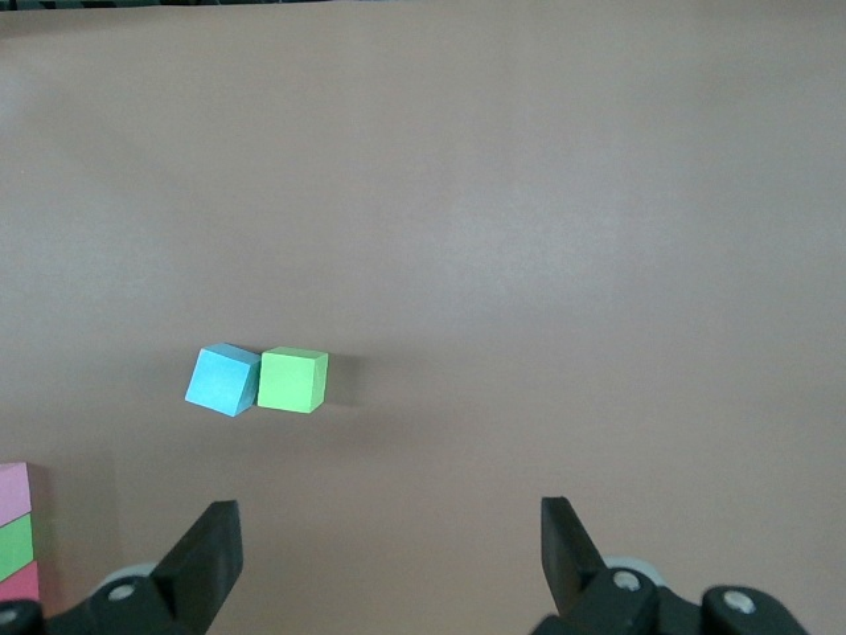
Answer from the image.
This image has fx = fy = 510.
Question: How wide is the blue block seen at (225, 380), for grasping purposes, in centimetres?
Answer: roughly 7.1 centimeters

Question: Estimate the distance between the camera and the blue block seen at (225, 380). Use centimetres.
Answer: roughly 55.9 centimeters

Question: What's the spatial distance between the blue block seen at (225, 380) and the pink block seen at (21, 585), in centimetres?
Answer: roughly 38.0 centimeters

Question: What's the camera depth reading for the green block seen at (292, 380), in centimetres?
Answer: roughly 55.6 centimeters

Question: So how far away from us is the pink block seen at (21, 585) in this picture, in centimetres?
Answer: roughly 62.0 centimeters

